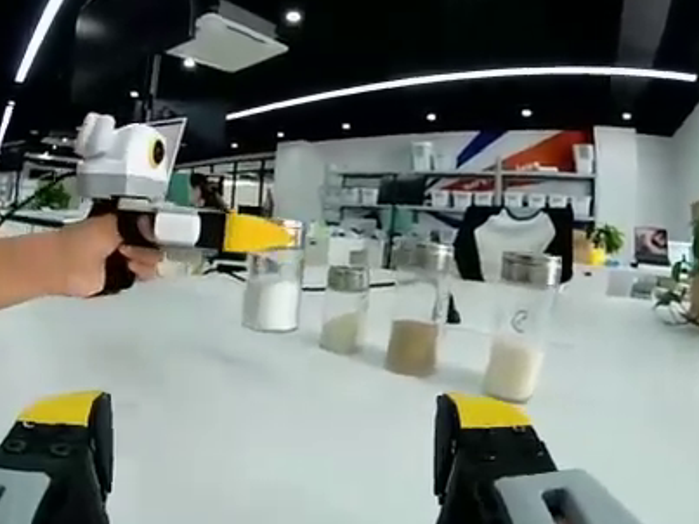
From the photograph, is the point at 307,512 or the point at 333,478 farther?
the point at 333,478

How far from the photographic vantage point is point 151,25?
0.595 metres

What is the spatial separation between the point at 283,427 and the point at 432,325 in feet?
0.547

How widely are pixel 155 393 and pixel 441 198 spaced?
5.313 metres

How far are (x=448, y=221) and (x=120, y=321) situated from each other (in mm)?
5108

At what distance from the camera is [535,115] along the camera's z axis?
178.55 inches

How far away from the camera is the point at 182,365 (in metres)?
0.292

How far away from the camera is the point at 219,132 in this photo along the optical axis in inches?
73.57

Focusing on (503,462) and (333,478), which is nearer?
(503,462)

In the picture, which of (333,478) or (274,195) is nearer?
(333,478)

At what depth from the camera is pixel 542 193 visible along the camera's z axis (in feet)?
14.403

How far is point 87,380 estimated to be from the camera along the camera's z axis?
0.217 metres

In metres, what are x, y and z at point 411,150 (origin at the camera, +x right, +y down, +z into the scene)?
(0.998, -1.677, 5.392)

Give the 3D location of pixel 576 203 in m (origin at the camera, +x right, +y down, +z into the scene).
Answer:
(3.007, -0.664, 4.074)

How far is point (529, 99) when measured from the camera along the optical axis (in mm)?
4422

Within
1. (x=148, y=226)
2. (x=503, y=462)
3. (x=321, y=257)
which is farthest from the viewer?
(x=321, y=257)

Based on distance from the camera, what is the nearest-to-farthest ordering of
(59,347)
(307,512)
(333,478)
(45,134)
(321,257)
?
(307,512) < (333,478) < (59,347) < (321,257) < (45,134)

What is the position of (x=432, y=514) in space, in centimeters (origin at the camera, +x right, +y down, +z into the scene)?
(4.7, 12.2, 14.6)

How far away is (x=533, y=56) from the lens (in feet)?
10.736

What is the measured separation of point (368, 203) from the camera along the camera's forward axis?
550.5cm

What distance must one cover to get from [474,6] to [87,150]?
11.606ft

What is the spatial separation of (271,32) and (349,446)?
3.433 metres

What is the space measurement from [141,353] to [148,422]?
0.424 ft
